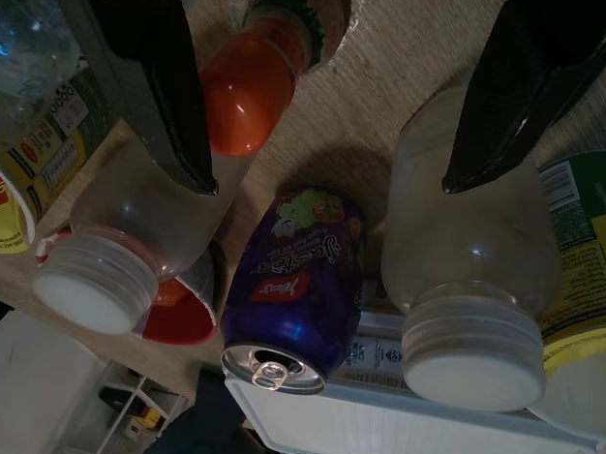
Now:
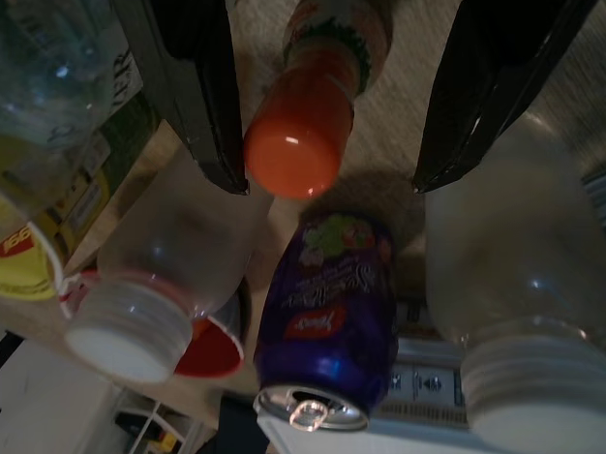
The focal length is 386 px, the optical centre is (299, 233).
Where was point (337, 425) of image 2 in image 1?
[297, 387]
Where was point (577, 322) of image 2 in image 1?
[510, 289]
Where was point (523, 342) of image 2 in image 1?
[457, 302]
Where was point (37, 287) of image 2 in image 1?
[11, 240]
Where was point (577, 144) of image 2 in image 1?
hidden
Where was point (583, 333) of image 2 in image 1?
[514, 299]
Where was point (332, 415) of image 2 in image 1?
[292, 377]
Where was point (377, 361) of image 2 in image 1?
[336, 327]
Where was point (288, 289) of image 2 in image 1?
[259, 258]
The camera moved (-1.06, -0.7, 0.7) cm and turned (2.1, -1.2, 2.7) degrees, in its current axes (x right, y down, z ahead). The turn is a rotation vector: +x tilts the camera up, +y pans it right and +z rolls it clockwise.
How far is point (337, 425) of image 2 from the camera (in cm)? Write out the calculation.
In image 1: (297, 387)
Lens distortion: small
Without the rotation = (297, 387) rotated by (-2.1, 1.2, -2.7) degrees = (313, 403)
Shift in x = 313 - 337 = -24 px
Pixels from centre = 313 - 299 = 14 px
Depth = (focal length * move right - pixels from centre * move ahead) / shift = (386 * (-1.06) - 14 * 0.7) / (-24) = (-409.16 - 9.8) / (-24) = -418.96 / (-24) = 17.5 cm
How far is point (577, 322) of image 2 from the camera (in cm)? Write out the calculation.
In image 1: (510, 289)
Lens distortion: small
Without the rotation = (510, 289) rotated by (-2.1, 1.2, -2.7) degrees = (525, 294)
Shift in x = 525 - 577 = -52 px
Pixels from centre = 525 - 299 = 226 px
Depth = (focal length * move right - pixels from centre * move ahead) / shift = (386 * (-1.06) - 226 * 0.7) / (-52) = (-409.16 - 158.2) / (-52) = -567.36 / (-52) = 10.9 cm
